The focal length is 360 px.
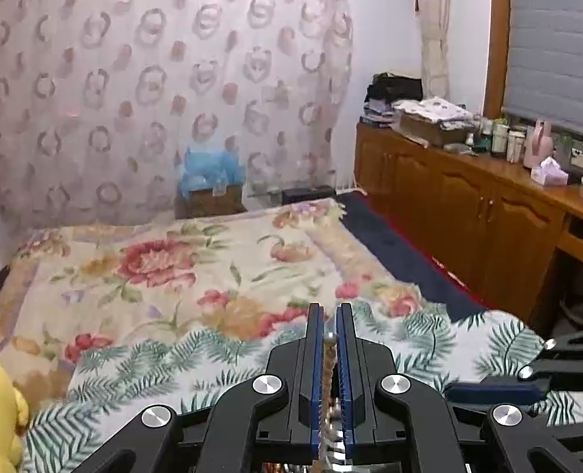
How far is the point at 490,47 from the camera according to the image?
1.589 m

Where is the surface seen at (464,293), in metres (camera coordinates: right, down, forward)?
(0.519, 0.177, 0.987)

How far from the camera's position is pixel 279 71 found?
196.9 centimetres

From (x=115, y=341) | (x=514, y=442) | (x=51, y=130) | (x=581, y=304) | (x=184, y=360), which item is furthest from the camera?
(x=51, y=130)

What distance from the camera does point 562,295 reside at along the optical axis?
50.99 inches

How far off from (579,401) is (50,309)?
3.877 ft

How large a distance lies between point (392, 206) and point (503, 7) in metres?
1.412

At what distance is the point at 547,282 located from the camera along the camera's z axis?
1191 millimetres

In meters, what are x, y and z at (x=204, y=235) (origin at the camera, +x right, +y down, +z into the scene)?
(-0.325, -0.001, 1.315)

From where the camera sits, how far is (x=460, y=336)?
443mm

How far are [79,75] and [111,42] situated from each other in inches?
9.79

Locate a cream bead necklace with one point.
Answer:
(325, 387)

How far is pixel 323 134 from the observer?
2.213 m

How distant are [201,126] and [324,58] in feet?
2.799

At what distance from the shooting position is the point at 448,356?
16.33 inches

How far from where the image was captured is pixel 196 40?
5.718ft

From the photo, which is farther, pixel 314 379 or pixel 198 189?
pixel 198 189

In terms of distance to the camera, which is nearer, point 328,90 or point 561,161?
point 561,161
